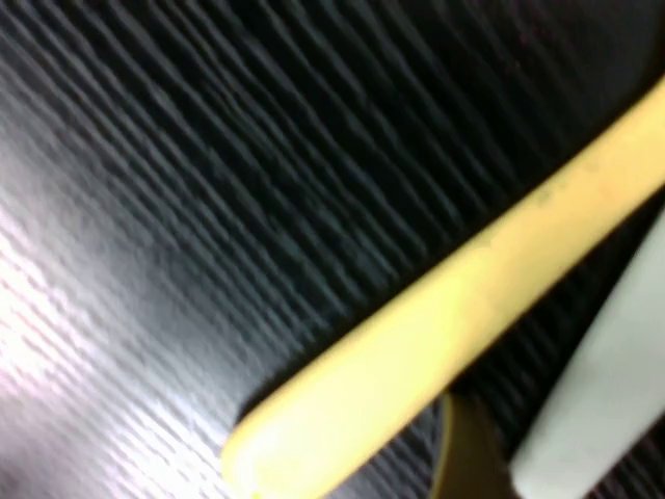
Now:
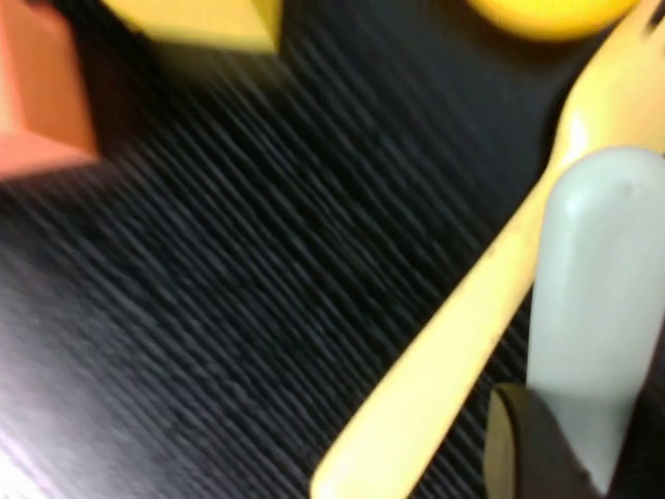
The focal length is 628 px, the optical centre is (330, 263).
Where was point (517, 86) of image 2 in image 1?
out of view
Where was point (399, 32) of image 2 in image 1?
out of view
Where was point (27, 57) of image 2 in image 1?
out of view
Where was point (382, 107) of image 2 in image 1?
out of view
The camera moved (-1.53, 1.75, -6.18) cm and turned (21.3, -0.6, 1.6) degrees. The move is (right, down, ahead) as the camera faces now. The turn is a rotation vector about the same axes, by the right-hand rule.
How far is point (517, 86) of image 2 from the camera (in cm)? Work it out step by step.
Match in image 1: out of view, so can't triangulate
Depth by eye: about 17.9 cm
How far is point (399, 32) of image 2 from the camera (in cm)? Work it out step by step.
Match in image 1: out of view, so can't triangulate
Depth by eye: about 18.1 cm
